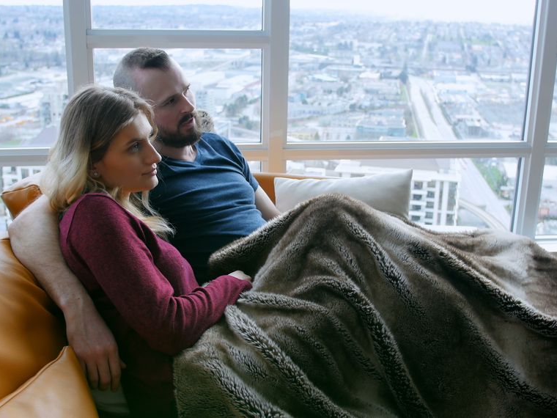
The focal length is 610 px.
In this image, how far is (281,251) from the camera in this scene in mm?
1448

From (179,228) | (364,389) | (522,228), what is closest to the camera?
(364,389)

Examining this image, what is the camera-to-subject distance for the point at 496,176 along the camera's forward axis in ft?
9.94

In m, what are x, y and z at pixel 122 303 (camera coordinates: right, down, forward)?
(-0.31, 0.19, 1.23)

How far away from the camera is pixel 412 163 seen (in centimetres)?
294

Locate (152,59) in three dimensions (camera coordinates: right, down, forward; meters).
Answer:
(-0.40, -0.47, 1.94)

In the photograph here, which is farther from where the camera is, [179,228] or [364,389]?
[179,228]

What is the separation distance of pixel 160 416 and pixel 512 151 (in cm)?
224

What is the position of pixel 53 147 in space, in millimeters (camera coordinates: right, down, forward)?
(-542, -150, 1483)

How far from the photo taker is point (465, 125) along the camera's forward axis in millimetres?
2946

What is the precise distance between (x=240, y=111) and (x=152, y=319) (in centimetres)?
164

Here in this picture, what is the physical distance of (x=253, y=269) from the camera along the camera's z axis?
157cm

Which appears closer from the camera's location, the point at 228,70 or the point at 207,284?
the point at 207,284

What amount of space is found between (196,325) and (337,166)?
1.74 meters

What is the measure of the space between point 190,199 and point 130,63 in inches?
19.1

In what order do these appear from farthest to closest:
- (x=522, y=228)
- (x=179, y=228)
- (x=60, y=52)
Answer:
(x=522, y=228), (x=60, y=52), (x=179, y=228)

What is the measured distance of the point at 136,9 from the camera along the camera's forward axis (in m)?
2.52

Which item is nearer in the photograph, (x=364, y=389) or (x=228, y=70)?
(x=364, y=389)

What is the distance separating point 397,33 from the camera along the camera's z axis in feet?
9.28

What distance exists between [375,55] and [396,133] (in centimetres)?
38

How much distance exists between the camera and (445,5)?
2827 millimetres

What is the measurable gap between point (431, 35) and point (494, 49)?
32cm

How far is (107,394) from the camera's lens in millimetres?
1310
